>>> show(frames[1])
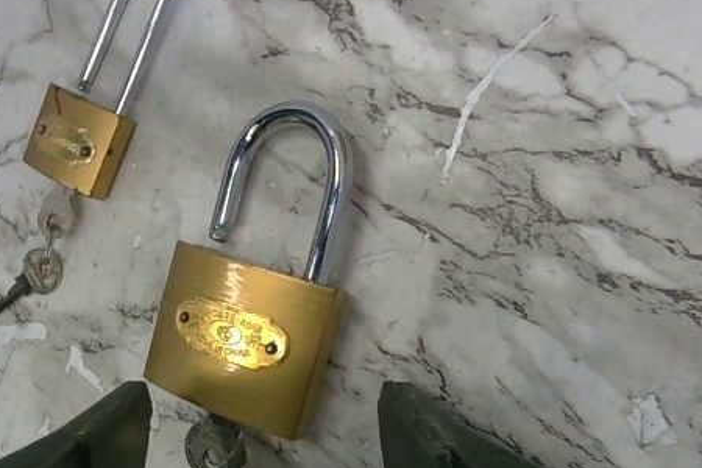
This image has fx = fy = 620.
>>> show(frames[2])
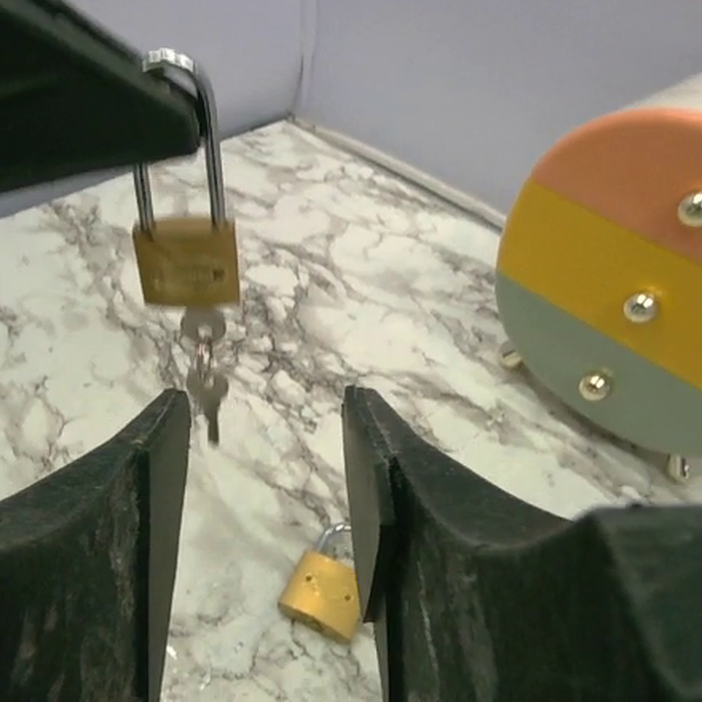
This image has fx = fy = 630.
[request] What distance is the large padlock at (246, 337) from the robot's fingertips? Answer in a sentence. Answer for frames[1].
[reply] Distance from the claw tips to the large padlock at (246, 337) is estimated at 15 millimeters.
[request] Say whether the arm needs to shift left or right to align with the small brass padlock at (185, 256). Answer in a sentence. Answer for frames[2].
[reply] Aligning the TCP with the small brass padlock at (185, 256) requires a shift to the left.
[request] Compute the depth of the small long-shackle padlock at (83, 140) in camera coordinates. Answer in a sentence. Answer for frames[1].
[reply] The small long-shackle padlock at (83, 140) has a depth from the camera of 179 millimeters.
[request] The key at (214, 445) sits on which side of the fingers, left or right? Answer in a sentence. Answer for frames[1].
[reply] Aligning the TCP with the key at (214, 445) requires a shift to the left.
